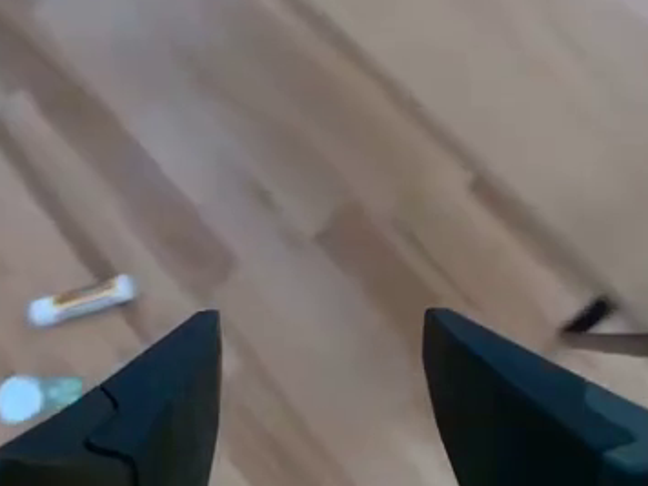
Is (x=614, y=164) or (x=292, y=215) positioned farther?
(x=292, y=215)

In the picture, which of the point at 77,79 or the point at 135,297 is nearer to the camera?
the point at 135,297

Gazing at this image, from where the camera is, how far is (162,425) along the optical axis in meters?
0.066

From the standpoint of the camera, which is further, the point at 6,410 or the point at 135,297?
the point at 135,297

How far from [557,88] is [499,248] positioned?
153 mm

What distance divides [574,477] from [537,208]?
17.2 cm

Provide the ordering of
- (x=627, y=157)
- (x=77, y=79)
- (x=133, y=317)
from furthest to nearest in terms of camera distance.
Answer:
(x=77, y=79), (x=133, y=317), (x=627, y=157)

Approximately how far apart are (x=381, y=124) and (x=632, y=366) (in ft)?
0.676

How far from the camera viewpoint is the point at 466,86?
0.774 ft

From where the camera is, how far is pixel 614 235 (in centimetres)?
22.0

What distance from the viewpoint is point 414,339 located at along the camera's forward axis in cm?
36.8

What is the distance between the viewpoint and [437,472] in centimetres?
35.6

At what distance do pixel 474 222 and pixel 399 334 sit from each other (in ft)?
0.272

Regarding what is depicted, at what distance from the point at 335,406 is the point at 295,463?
43mm

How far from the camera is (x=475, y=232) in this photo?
373mm

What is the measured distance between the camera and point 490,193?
0.375 meters

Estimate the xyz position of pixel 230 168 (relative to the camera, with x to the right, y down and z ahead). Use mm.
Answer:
(-65, -51, 400)

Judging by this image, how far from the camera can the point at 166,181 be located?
40.5 centimetres

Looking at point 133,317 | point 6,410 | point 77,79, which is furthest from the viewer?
point 77,79

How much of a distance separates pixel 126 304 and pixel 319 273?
135 mm

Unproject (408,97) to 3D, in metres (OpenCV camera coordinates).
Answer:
(0.034, -0.059, 0.241)

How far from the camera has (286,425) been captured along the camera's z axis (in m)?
0.371

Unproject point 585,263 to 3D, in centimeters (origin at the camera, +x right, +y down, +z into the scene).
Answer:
(9.3, 0.7, 22.0)
